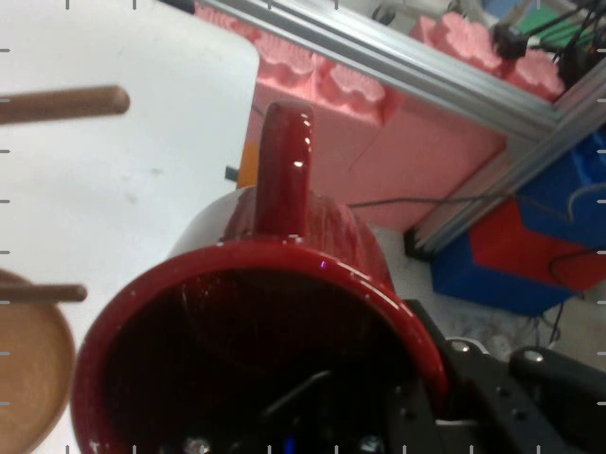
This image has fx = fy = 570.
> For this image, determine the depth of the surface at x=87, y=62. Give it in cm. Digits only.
56.8
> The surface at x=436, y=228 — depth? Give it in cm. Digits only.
135.3
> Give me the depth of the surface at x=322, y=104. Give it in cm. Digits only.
111.1
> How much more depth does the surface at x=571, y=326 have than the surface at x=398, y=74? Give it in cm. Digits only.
62.6
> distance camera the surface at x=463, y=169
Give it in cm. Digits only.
123.9
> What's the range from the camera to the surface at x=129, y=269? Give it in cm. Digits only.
47.1
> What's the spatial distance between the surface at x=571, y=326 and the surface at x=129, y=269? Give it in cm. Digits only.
145.7
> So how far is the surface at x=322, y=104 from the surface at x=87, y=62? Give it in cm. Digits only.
60.2
